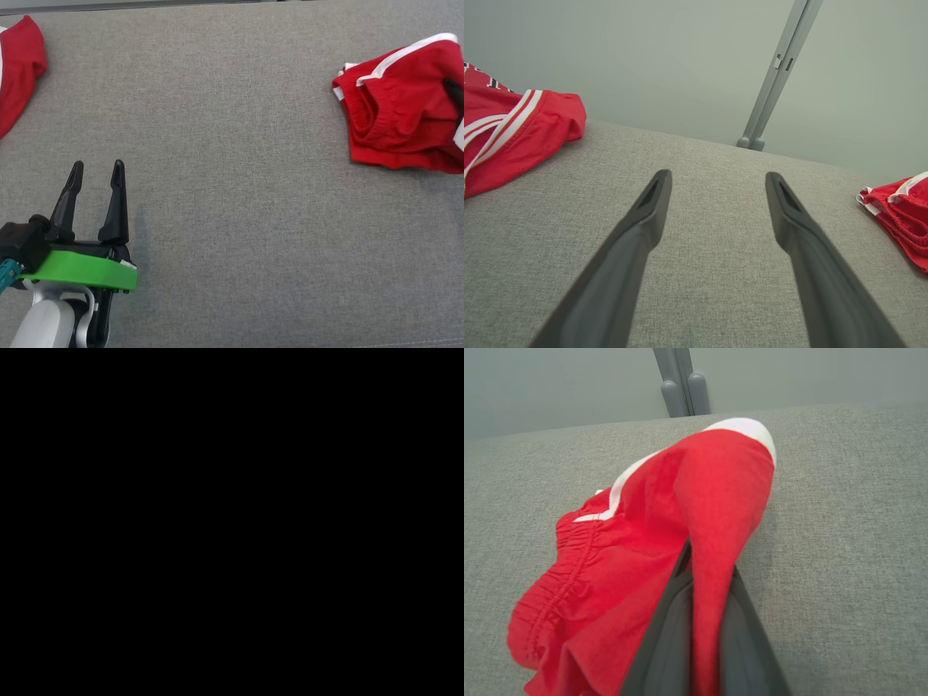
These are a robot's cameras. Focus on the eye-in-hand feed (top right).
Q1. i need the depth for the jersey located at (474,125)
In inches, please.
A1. 8.2 in from the camera.

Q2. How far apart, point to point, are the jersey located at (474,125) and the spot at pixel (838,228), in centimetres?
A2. About 39.2 cm.

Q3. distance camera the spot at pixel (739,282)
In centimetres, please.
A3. 19.7 cm from the camera.

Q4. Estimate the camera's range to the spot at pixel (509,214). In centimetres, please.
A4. 19.7 cm or so.

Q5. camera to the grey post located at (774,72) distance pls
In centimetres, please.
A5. Estimated at 61.7 cm.

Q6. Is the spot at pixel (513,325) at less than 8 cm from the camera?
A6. no

